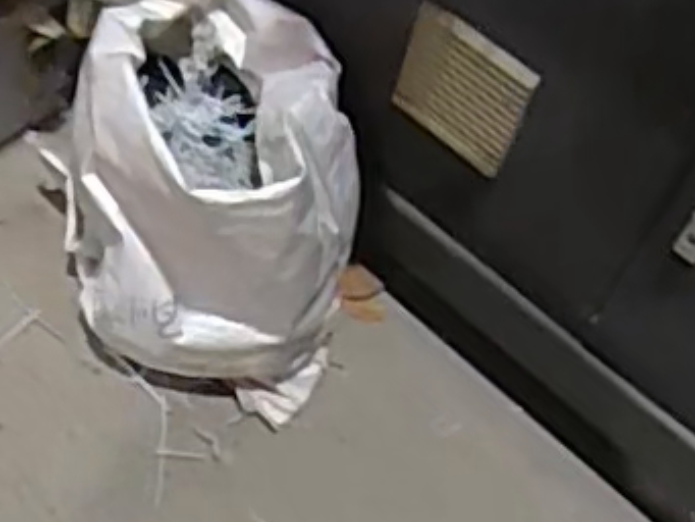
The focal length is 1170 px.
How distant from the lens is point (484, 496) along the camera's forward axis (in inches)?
55.61

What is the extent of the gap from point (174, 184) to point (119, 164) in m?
0.11

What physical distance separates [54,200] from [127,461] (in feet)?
1.27

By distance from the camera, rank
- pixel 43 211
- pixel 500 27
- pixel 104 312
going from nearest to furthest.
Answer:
pixel 500 27 → pixel 104 312 → pixel 43 211

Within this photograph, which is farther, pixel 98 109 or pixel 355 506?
pixel 355 506

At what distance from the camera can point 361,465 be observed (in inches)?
56.65

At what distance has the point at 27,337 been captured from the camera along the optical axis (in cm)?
142.6

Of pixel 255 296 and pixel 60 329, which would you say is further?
pixel 60 329

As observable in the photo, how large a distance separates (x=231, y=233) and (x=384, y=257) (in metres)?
0.37

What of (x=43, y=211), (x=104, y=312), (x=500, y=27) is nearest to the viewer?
(x=500, y=27)

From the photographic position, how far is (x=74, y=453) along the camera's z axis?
135.7 centimetres

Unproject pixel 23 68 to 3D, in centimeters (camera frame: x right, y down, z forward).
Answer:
(-42.7, -25.3, 149.3)

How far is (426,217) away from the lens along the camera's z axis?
4.595 ft

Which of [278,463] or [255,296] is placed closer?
[255,296]

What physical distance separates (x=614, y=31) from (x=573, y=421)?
519mm

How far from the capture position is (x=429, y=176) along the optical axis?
1361 mm

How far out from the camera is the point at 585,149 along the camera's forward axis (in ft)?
4.03

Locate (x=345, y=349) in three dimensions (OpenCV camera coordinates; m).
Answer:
(-0.004, 0.111, 1.507)

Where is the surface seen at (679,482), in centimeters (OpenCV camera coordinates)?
(36.4, 24.2, 138.4)

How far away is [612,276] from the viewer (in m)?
1.31

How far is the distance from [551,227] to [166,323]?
43.9 centimetres

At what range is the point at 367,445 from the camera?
145.5 centimetres

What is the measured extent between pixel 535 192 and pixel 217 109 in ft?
1.23
